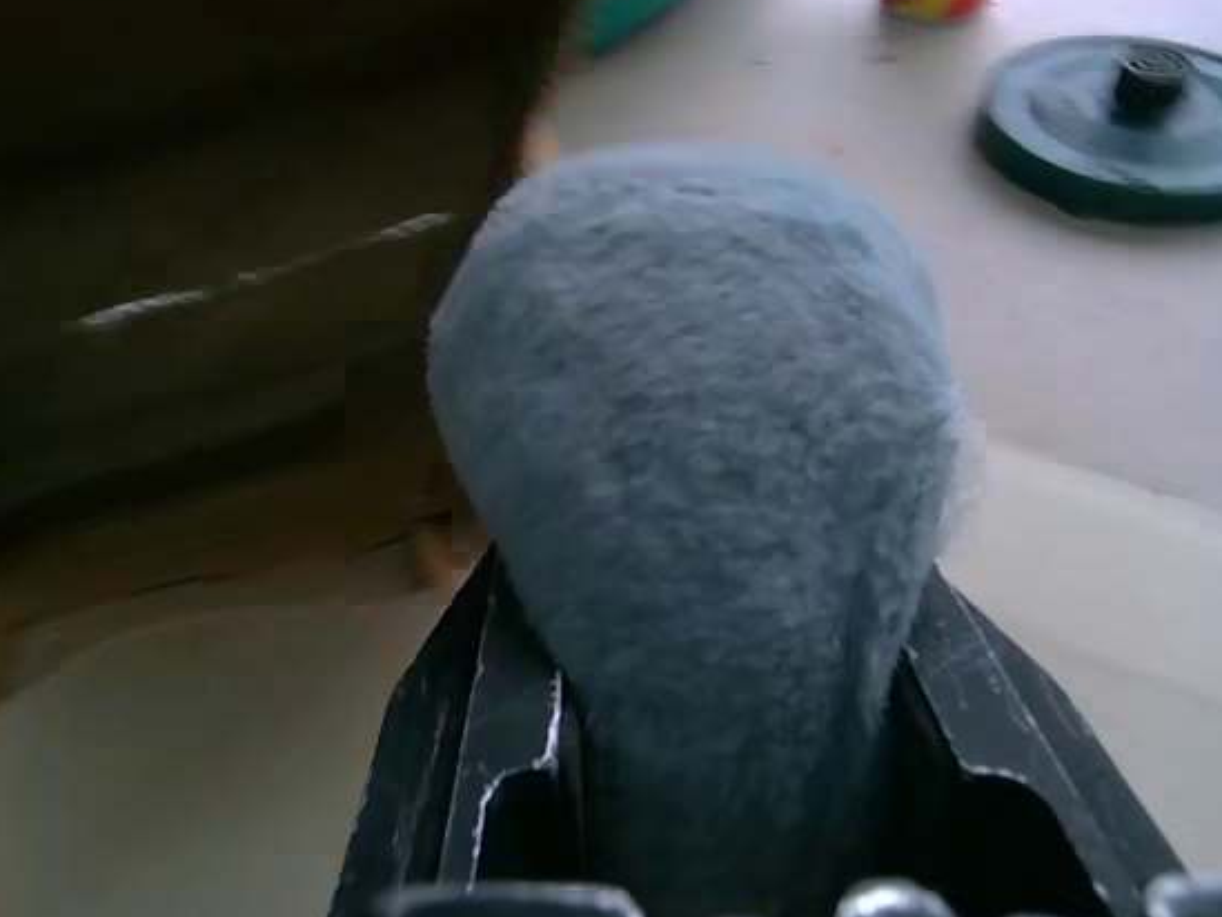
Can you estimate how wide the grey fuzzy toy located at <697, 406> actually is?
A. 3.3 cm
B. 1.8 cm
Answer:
A. 3.3 cm
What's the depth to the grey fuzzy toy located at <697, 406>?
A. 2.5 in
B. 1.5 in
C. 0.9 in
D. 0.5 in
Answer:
A. 2.5 in
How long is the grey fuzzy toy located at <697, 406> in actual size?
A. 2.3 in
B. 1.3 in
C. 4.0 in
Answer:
A. 2.3 in
